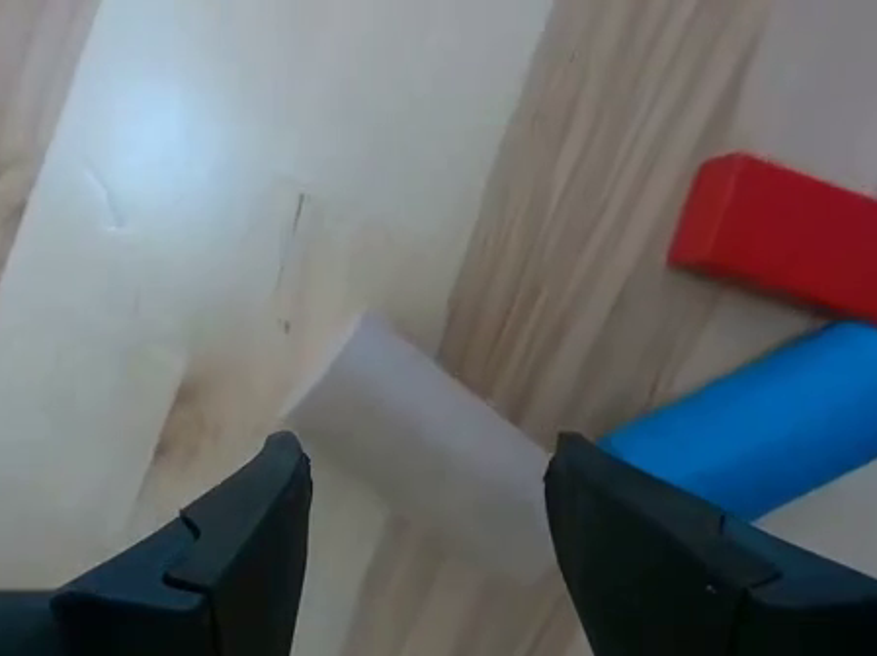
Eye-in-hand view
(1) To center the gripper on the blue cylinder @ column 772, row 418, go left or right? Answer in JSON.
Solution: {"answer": "right"}
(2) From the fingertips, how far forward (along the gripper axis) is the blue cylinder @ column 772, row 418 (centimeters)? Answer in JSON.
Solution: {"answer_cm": 2.2}
